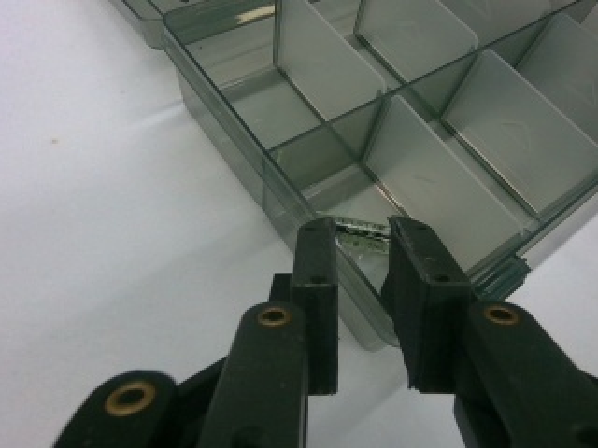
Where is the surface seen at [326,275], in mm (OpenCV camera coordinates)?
(5, 9, 72)

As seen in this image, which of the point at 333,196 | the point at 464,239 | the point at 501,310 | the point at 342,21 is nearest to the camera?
the point at 501,310

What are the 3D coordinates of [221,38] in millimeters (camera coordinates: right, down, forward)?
(-30, -73, 159)

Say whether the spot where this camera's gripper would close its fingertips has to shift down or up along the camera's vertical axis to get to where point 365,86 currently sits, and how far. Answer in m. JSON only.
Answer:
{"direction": "up", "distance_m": 0.055}

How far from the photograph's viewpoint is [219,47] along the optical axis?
0.164 metres

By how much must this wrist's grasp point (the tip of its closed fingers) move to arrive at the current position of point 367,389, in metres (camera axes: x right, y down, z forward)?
(0.004, 0.047, 0.019)

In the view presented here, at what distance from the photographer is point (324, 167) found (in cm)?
15.2

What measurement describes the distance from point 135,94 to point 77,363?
0.109 metres

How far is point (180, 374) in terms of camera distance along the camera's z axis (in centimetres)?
12.8

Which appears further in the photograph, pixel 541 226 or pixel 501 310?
pixel 541 226

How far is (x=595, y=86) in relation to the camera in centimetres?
16.3

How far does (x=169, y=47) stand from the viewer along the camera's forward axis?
14.2cm

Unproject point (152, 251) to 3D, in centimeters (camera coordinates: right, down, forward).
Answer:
(-5.1, 0.9, 14.5)

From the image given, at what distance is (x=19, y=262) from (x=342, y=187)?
116mm

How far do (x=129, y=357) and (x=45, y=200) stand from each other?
0.066m

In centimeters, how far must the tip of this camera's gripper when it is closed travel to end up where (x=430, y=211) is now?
4.7

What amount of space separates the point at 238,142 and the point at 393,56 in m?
0.104

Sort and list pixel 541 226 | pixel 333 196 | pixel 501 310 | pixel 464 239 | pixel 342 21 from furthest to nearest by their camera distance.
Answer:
1. pixel 342 21
2. pixel 333 196
3. pixel 464 239
4. pixel 541 226
5. pixel 501 310

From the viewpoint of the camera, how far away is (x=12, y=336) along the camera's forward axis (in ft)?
0.421

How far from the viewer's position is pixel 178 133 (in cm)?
16.9

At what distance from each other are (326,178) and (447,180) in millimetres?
50

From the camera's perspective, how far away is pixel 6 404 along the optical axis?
0.120 meters

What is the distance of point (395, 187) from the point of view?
0.158m

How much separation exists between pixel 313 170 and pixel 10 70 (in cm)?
13.5

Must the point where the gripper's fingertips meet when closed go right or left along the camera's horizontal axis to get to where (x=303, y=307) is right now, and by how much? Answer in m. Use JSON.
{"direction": "left", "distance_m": 0.018}
